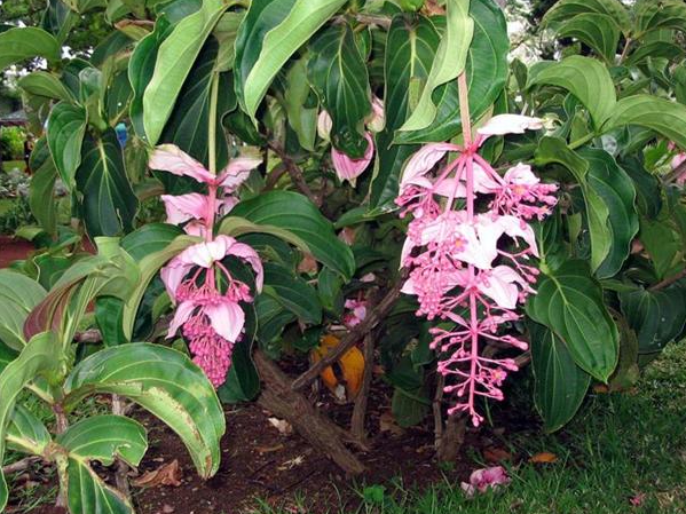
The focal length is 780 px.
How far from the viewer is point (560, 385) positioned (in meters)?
1.39

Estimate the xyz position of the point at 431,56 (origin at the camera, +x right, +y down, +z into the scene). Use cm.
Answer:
(10, -22, 87)

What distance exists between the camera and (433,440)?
2.14m

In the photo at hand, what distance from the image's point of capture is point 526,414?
2.27 m

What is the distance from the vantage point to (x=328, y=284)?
1.49 meters

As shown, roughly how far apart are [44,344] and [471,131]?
1.57 feet

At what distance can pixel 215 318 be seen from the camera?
1.02 metres

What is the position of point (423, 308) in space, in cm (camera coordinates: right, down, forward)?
(8, 5, 78)

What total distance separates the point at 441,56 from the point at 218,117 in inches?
16.7

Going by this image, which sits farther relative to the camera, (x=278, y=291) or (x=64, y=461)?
(x=278, y=291)

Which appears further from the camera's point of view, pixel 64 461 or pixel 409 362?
pixel 409 362

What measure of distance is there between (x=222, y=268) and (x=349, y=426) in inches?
48.4

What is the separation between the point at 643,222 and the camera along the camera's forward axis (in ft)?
5.15

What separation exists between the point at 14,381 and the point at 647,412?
78.6 inches

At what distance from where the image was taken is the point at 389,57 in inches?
34.8

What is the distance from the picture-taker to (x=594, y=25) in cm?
154

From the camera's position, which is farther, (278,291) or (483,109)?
(278,291)

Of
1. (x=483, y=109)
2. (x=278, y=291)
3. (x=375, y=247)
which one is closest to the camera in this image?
(x=483, y=109)

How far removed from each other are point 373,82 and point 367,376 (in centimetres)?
95

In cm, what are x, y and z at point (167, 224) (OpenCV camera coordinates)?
(-25, -5, 110)

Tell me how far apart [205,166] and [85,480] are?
1.49 ft

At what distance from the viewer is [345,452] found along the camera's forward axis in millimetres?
1855

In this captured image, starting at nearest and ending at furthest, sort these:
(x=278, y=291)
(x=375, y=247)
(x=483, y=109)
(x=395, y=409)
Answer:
(x=483, y=109) < (x=278, y=291) < (x=375, y=247) < (x=395, y=409)
